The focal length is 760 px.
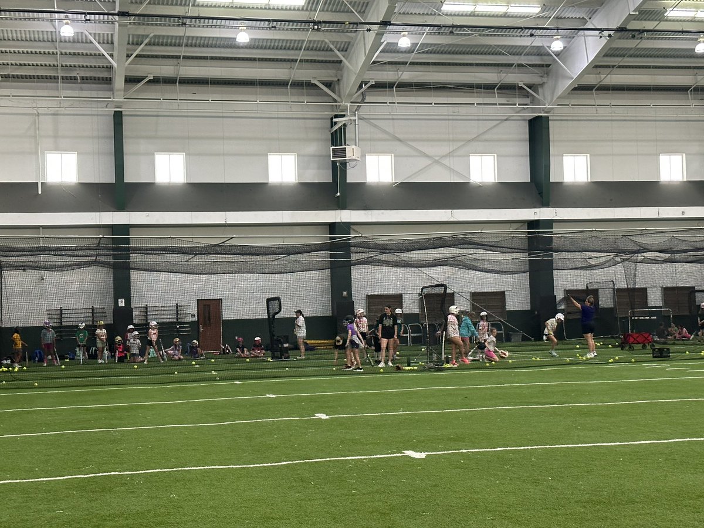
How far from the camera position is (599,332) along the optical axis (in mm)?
29891

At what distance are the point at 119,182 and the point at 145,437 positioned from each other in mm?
20952

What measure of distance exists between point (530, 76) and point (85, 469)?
90.6 feet

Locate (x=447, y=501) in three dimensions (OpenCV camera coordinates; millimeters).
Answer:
(752, 1876, 5961)

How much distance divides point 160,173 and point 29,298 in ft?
22.3

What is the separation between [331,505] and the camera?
596 cm

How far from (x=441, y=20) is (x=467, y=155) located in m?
7.26

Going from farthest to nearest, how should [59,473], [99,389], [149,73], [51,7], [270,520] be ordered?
[149,73] > [51,7] > [99,389] > [59,473] > [270,520]

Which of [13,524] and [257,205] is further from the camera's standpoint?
[257,205]

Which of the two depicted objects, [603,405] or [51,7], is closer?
[603,405]

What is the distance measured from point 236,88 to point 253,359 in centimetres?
1255

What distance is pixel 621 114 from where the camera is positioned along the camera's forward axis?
3300cm

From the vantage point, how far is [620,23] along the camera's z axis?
25.3 metres

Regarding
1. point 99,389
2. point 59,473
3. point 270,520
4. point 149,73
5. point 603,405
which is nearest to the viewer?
point 270,520

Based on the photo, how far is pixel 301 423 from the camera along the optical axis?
10.0 meters

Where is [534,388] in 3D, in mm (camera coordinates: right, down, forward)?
(3230, 2200, 13398)

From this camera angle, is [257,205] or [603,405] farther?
[257,205]

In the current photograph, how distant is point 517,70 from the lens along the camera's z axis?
31.1m

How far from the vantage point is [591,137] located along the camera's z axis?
33.2 meters

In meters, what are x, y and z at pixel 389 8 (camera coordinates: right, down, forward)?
(1.15, -7.88, 23.30)

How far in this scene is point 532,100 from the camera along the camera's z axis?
32.4 metres

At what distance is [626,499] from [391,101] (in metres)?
27.0

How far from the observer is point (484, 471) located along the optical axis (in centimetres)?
694
